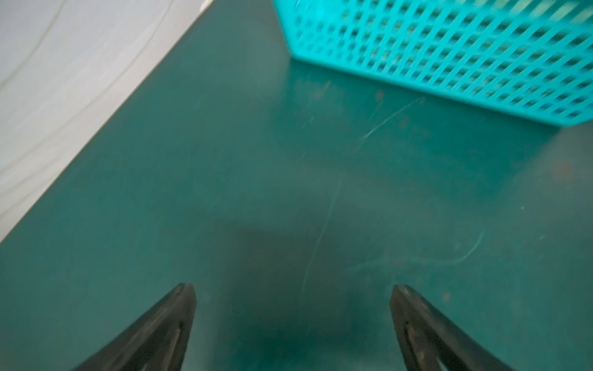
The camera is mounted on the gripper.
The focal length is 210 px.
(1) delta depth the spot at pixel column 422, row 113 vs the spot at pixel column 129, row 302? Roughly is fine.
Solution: ~6 centimeters.
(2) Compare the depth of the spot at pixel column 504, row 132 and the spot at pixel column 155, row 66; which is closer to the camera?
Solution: The spot at pixel column 504, row 132.
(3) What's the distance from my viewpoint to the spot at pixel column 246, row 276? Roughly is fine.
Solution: ~14 centimeters.
